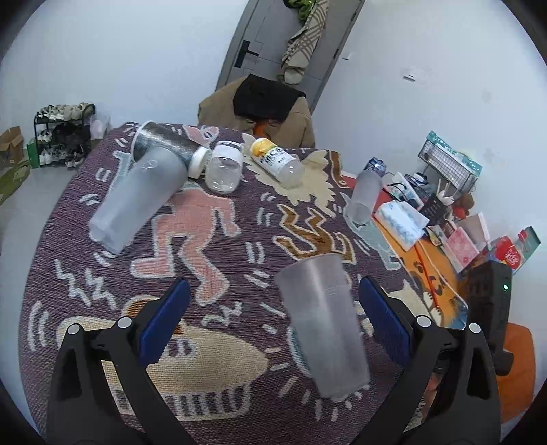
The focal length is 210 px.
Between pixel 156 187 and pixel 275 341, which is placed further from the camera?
pixel 156 187

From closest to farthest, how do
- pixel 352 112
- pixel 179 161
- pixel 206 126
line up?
pixel 179 161 → pixel 206 126 → pixel 352 112

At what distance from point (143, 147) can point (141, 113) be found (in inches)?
59.21

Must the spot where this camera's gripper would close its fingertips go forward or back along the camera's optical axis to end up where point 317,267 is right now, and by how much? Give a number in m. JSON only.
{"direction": "forward", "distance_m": 0.076}

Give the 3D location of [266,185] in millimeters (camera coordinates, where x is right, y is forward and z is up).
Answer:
(-15, 446, 72)

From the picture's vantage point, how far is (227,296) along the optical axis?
9.28 inches

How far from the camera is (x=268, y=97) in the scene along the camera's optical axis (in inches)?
34.77

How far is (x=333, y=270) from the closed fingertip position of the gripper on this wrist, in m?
0.101

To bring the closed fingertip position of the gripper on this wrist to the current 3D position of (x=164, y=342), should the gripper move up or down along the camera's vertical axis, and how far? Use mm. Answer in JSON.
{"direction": "down", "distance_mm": 20}

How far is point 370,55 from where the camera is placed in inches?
42.17

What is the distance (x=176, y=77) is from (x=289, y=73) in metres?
0.868

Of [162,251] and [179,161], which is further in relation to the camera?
[179,161]

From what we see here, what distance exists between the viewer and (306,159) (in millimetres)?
571

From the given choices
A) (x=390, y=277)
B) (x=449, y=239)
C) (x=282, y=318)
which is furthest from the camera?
(x=449, y=239)

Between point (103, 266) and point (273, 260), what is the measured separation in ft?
0.772

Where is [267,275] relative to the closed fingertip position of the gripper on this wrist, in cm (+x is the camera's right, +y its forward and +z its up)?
(-0.8, 14.7, -4.0)

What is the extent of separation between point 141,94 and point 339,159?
1584 mm

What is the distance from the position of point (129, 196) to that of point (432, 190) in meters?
0.952

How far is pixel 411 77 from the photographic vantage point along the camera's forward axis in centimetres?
81.8

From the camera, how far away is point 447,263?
0.538 m

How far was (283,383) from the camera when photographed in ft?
0.574

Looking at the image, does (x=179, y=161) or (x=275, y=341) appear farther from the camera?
(x=179, y=161)

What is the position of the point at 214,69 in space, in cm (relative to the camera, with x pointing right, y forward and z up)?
(-45.5, 126.9, 114.7)

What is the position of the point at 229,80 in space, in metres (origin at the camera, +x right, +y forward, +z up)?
(-0.347, 1.370, 1.086)

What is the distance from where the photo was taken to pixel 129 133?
362 millimetres

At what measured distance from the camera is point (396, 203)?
505mm

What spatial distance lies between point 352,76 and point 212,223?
163.0 centimetres
